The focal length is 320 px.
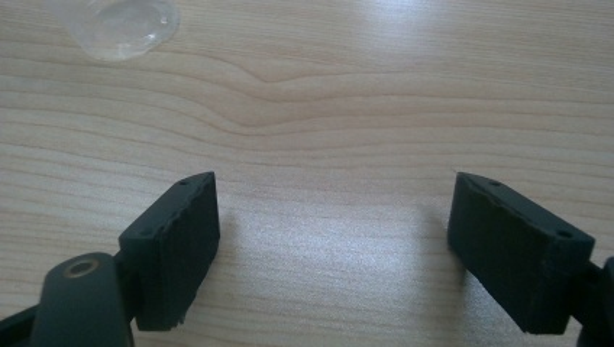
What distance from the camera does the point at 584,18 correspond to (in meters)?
0.157

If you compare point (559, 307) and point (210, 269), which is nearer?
point (559, 307)

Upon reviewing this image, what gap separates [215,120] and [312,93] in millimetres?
42

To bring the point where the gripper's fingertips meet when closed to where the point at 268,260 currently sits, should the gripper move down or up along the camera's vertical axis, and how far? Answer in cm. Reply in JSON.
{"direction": "down", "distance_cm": 2.2}

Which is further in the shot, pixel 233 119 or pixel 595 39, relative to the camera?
pixel 595 39

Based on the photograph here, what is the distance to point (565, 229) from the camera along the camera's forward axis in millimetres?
61

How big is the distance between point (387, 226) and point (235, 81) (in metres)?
0.088

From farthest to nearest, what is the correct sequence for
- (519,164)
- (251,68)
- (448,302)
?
(251,68) > (519,164) > (448,302)

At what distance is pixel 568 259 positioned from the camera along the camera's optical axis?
5.9 centimetres

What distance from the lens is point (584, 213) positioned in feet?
0.362

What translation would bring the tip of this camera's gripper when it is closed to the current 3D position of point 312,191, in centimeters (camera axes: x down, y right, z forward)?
(0.0, -0.7, 0.1)

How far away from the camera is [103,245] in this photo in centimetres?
10.4

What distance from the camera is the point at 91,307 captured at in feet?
0.162

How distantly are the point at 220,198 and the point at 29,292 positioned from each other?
0.211 feet

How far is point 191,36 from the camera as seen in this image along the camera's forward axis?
15.2 centimetres

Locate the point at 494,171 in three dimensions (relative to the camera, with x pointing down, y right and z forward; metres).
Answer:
(-0.001, 0.071, 0.118)

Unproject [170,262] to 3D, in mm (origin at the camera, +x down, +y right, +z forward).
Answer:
(18, -28, 64)

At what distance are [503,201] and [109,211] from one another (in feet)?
0.395

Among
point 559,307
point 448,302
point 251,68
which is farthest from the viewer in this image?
point 251,68

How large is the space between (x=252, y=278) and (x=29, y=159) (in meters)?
0.099

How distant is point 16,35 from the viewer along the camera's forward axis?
0.501ft

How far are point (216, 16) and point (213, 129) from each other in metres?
0.071

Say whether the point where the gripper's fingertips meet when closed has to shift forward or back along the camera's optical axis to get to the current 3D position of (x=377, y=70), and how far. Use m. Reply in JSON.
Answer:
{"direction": "forward", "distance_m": 0.029}

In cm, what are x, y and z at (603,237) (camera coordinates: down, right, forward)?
(2.2, 10.1, 10.7)

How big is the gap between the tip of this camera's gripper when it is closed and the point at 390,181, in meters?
0.022

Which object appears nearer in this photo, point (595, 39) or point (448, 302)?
point (448, 302)

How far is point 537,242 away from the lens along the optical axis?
0.061m
